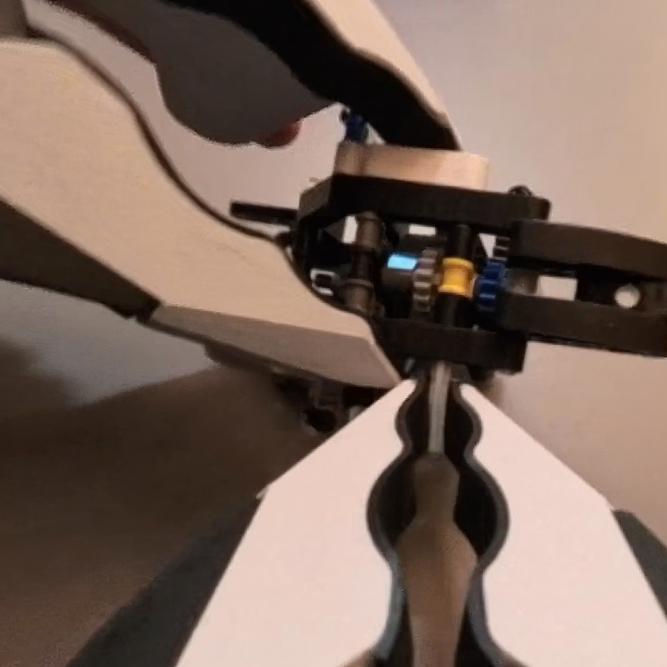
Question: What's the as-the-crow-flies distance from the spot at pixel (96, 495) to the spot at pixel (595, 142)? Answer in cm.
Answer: 24.0

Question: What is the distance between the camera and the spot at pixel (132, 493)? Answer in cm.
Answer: 17.2

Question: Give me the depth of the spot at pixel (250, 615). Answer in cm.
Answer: 7.3

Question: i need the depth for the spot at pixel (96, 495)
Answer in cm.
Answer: 17.2

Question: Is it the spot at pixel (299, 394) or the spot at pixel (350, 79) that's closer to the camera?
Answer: spot at pixel (350, 79)

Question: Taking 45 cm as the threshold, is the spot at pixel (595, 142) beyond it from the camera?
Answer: No.

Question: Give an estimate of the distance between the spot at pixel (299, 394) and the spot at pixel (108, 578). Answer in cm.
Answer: 7.4

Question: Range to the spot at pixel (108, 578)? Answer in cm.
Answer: 15.7

